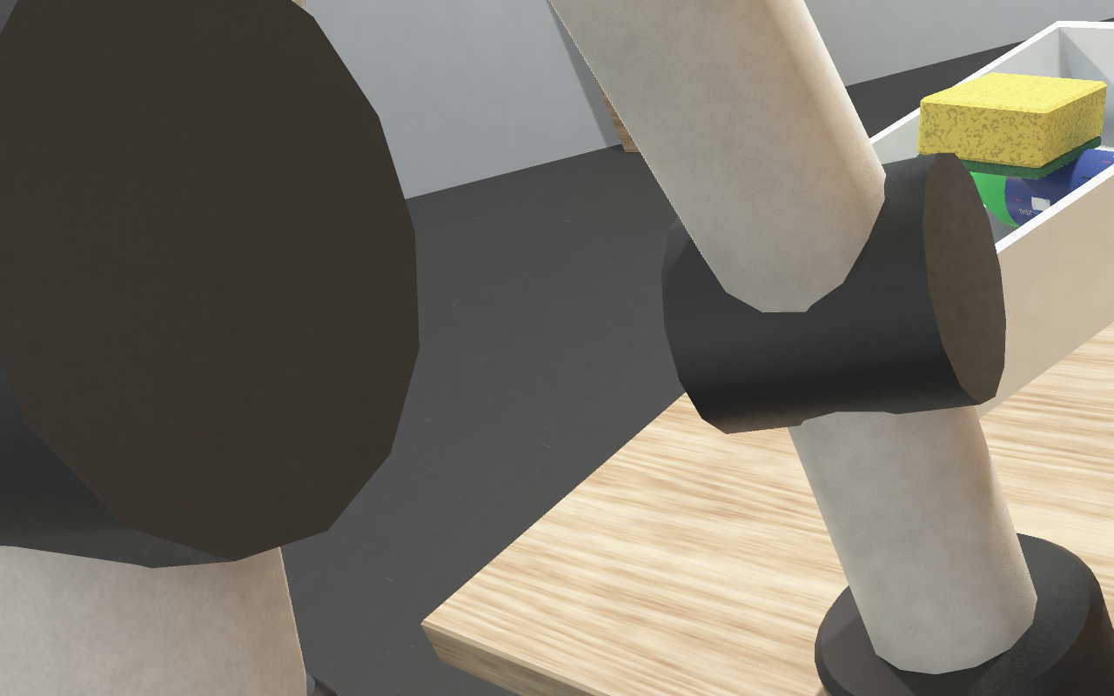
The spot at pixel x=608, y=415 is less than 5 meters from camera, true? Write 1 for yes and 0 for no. 1
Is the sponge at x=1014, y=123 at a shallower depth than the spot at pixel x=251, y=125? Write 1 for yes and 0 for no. 0
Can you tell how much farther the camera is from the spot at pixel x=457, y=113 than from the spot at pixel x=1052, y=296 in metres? about 3.16 meters
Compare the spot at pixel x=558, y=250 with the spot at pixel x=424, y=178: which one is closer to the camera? the spot at pixel x=558, y=250
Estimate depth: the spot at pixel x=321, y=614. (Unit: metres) about 2.36 meters
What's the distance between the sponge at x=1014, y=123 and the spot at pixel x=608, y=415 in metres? about 1.78 meters
